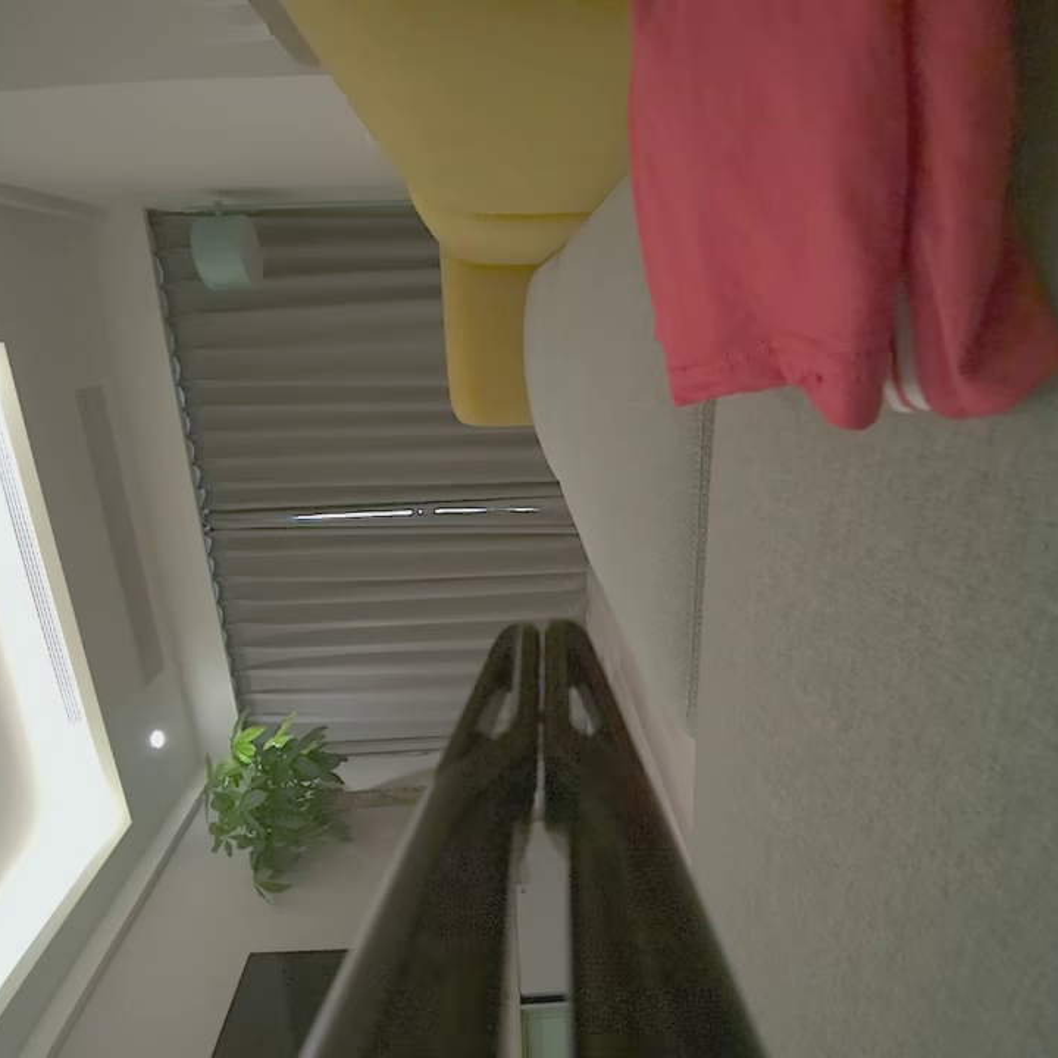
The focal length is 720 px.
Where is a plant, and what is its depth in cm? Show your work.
Position in the image: (275, 783)
Edge pixels: (213, 845), (329, 752)
Span in pixels = √((329 - 213)² + (845 - 752)²) = 149 px
Actual span ≈ 68.9 cm
Distance = focal length · actual span / span in pixels = 720 · 68.9 / 149 = 332.9 cm
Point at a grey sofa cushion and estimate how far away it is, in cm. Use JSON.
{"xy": [628, 443], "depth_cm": 68.0}
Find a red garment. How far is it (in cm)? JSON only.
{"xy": [823, 108], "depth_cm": 14.9}
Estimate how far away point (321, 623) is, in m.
4.014
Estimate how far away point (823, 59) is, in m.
0.146
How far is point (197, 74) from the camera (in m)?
1.487
